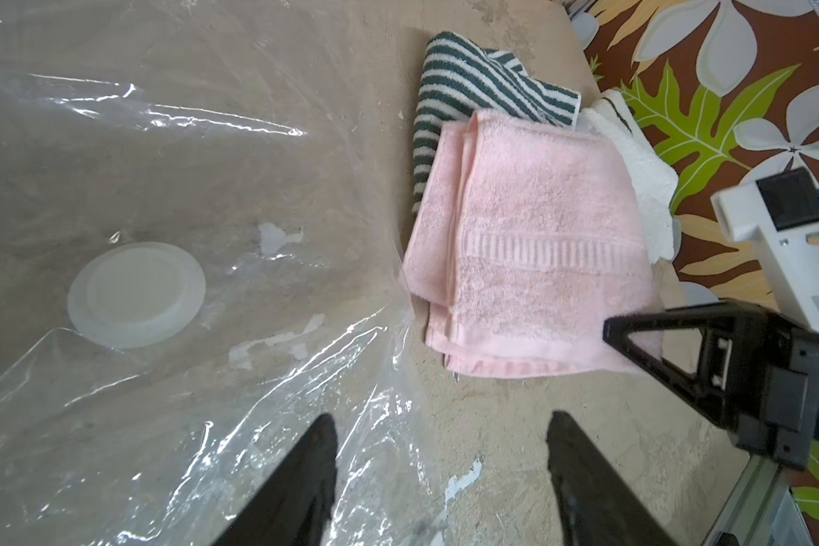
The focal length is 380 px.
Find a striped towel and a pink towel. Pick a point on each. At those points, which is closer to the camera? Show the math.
Striped towel: at (472, 77), depth ≈ 37.2 cm
Pink towel: at (525, 260), depth ≈ 28.3 cm
Depths: 28.3 < 37.2
Closer to the camera: pink towel
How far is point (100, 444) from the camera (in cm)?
18.3
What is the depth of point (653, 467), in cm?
39.9
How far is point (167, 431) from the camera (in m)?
0.198
